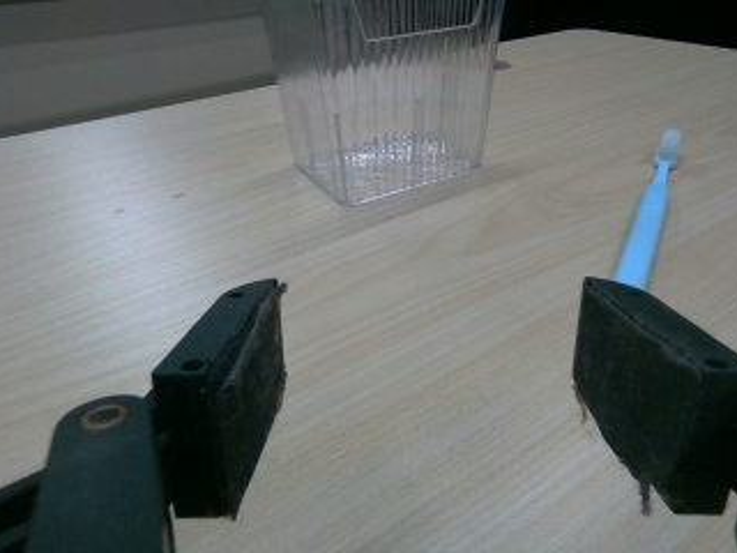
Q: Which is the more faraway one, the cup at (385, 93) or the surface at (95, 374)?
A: The cup at (385, 93), it's more distant.
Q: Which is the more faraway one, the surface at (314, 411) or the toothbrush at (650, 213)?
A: The toothbrush at (650, 213), it's more distant.
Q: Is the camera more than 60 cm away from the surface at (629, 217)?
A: no
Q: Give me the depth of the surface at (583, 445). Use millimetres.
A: About 137 mm.
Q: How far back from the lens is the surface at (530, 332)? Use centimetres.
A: That's 17.7 cm.
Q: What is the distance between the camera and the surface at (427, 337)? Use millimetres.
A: 176 mm from the camera.
